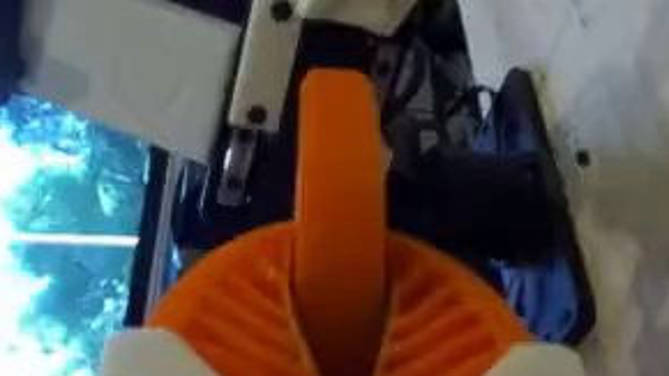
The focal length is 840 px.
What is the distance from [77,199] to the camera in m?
3.351

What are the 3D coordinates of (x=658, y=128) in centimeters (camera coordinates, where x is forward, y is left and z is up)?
(38.6, -14.8, 2.7)

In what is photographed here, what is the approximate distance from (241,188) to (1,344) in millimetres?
2814

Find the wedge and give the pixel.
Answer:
(337, 211)

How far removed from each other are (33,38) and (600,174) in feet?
0.910

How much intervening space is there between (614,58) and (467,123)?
21.9 cm

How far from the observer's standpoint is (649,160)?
0.388 metres

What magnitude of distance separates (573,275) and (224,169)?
0.640ft

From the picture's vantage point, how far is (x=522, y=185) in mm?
473

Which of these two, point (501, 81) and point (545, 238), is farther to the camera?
point (501, 81)

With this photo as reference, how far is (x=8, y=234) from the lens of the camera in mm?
3160

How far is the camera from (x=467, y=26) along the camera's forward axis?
0.677 m

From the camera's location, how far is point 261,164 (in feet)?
1.082

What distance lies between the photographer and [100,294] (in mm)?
3106

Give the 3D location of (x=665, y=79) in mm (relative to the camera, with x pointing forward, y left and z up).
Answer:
(387, -151, 49)

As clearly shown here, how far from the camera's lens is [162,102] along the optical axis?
344mm
